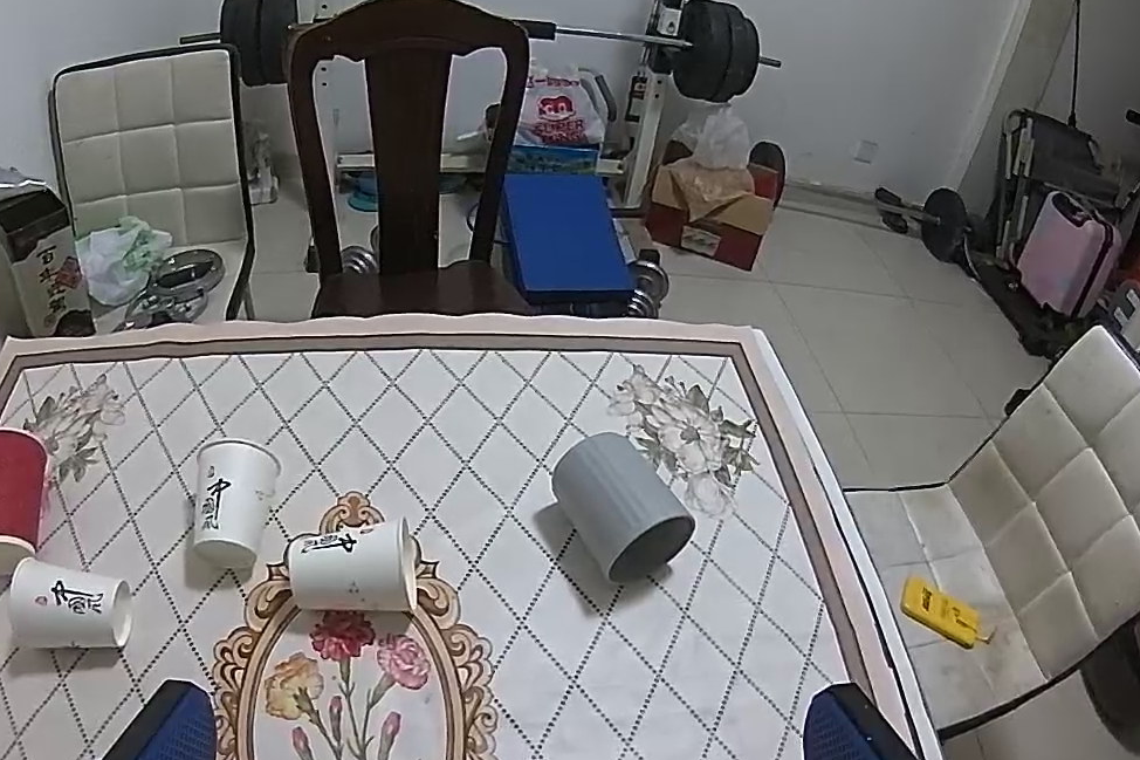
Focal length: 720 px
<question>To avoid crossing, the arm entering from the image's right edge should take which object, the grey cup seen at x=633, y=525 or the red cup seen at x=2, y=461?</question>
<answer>The grey cup</answer>
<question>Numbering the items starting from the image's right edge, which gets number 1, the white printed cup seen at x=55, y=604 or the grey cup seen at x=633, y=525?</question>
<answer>The grey cup</answer>
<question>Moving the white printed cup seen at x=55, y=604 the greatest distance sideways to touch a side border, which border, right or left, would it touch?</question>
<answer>Right</answer>
